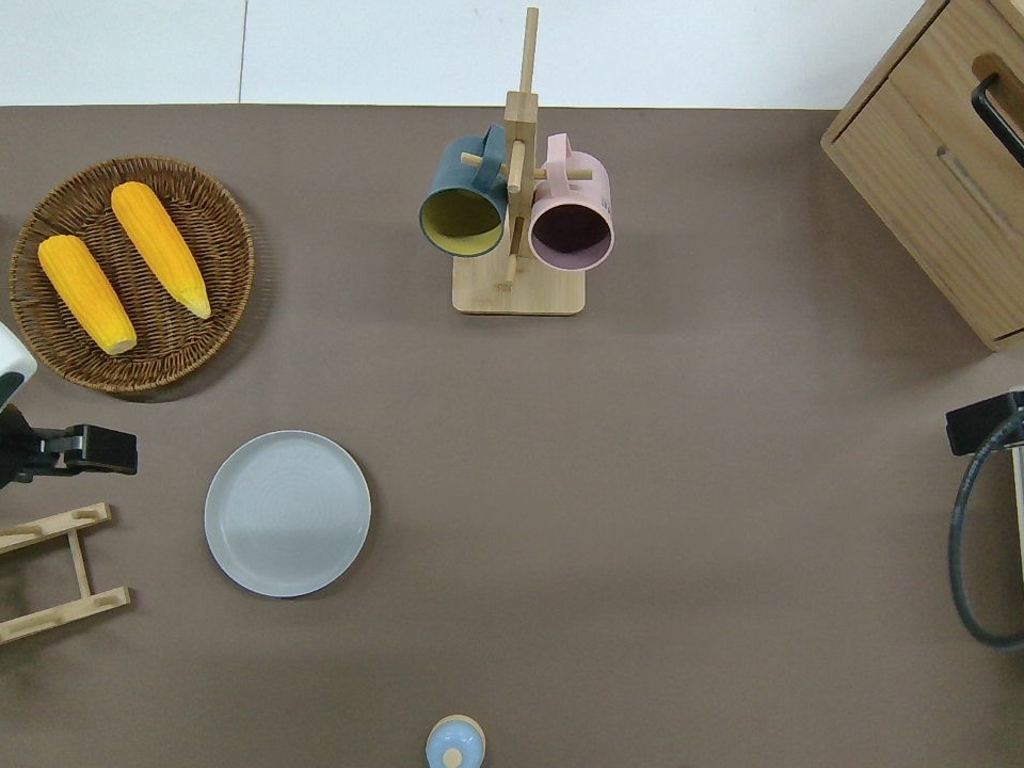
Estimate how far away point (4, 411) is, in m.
0.508
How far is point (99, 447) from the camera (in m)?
0.551
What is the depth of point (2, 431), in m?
0.499
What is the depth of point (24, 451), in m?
0.517
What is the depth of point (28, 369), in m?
0.470
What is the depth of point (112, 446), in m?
0.565
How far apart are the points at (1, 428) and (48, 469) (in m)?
0.067
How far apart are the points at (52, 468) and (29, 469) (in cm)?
1.5
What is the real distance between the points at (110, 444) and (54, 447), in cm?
3.6
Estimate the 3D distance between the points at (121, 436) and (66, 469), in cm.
4.4
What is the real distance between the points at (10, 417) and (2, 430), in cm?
1.4
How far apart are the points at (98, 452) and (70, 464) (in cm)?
4.4
